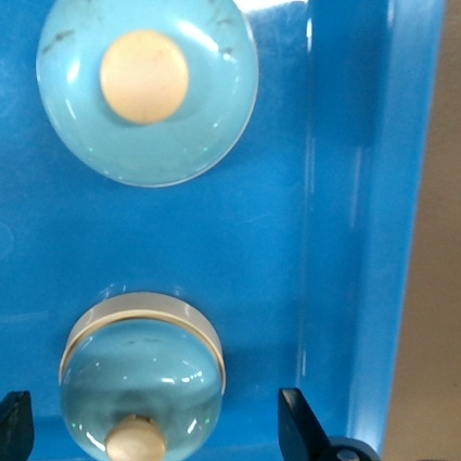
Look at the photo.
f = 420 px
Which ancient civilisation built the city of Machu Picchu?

The Inca

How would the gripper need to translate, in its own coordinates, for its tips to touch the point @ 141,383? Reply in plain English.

Approximately 0.3 cm to the left, 1.9 cm up and 2.8 cm back.

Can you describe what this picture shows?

Two shiny pale-blue domed objects with cream-coloured knobs sit in a bright blue tray, with dark gripper tips at the bottom of the view and a brown surface to the right.

